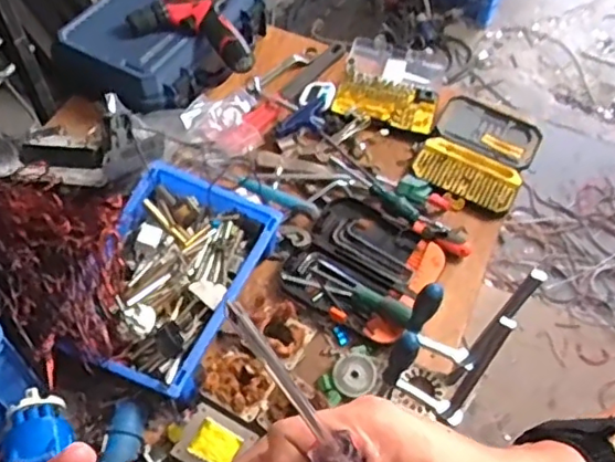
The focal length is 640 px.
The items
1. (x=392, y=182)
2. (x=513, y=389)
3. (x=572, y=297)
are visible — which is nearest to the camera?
(x=392, y=182)

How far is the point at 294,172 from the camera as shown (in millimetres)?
1127

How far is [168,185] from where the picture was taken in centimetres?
99.3

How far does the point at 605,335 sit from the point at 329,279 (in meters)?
1.230

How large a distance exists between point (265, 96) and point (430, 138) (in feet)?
1.037

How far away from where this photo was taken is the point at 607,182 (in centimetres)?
225.6

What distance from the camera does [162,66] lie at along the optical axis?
1.125 meters

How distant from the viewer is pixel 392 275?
3.295ft

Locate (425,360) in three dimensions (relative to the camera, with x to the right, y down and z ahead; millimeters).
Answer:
(179, 197, 956)

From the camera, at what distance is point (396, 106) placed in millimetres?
1228

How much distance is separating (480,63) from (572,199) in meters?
0.810

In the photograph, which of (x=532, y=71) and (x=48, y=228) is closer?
(x=48, y=228)

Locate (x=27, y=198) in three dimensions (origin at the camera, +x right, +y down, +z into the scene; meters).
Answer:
(-0.350, -0.040, 0.828)

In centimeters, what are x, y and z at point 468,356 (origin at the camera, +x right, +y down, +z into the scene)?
(23.1, 17.9, 89.8)

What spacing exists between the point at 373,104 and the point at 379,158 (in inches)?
4.74

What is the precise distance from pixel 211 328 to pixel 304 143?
42.4 centimetres

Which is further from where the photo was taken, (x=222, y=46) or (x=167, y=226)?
(x=222, y=46)

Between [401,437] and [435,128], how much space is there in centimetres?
99.9

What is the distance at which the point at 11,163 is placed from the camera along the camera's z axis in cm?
98.5

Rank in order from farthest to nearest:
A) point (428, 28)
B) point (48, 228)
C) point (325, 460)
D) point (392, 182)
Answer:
point (428, 28), point (392, 182), point (48, 228), point (325, 460)

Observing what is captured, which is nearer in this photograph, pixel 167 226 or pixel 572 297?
pixel 167 226

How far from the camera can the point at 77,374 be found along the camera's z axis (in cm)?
85.8

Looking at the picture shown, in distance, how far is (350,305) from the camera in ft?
3.175
